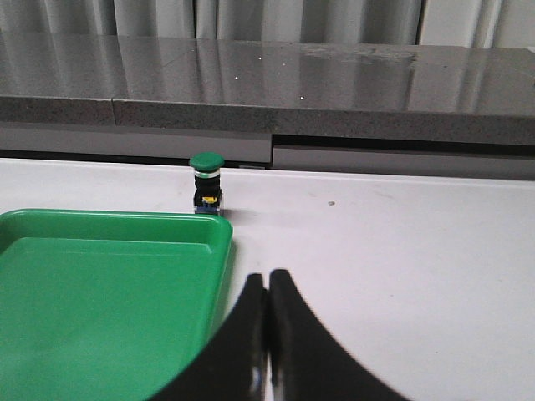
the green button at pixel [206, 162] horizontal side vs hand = left
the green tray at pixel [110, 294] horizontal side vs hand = left
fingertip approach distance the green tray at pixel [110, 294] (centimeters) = 22
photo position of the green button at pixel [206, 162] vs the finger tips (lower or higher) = higher
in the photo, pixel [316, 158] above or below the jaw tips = above
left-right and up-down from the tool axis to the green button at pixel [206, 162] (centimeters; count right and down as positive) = (-7, 6)
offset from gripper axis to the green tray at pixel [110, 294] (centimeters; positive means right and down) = (-14, 15)
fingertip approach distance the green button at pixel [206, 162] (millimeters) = 329
